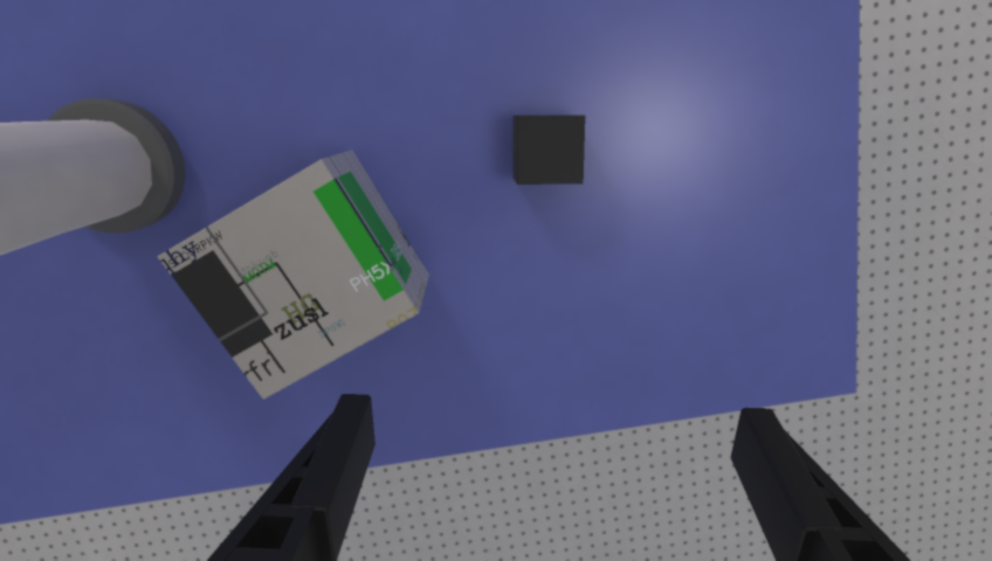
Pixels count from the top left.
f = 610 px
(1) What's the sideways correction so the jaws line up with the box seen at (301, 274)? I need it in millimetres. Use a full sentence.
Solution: For the fingers to line up with the box seen at (301, 274), the hand should shift 137 mm left.
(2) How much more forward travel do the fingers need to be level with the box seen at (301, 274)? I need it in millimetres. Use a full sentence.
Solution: The approach depth from the fingertips to the box seen at (301, 274) is about 195 mm.
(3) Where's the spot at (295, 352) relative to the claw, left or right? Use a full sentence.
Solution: To line up with the spot at (295, 352), the gripper must shift left.
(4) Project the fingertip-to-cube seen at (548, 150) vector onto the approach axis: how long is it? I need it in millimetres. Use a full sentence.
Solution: The approach depth from the fingertips to the cube seen at (548, 150) is about 268 mm.
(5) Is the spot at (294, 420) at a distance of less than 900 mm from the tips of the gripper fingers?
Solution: Yes.
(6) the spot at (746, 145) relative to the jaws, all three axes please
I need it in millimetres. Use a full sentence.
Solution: The gripper-frame move from the fingertips to the spot at (746, 145) is 153 mm right, 0 mm up and 322 mm forward.
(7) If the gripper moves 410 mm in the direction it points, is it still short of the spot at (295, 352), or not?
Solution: No.
